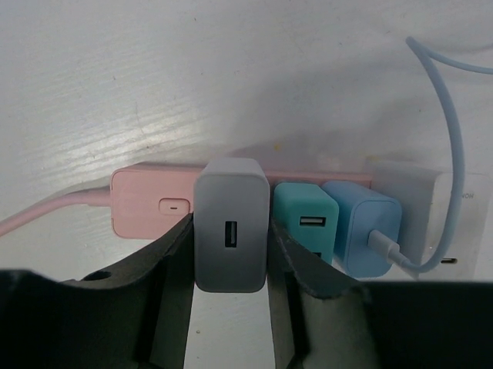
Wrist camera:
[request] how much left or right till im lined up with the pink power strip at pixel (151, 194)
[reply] 5.0 cm left.
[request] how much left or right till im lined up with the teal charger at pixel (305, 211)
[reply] 3.4 cm right.
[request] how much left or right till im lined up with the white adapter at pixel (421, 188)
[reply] 8.9 cm right.
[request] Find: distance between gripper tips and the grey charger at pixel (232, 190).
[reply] About 3.0 cm straight-line.
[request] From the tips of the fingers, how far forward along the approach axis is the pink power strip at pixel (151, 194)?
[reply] 2.8 cm.
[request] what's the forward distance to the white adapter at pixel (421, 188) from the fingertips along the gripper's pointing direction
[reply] 0.9 cm.
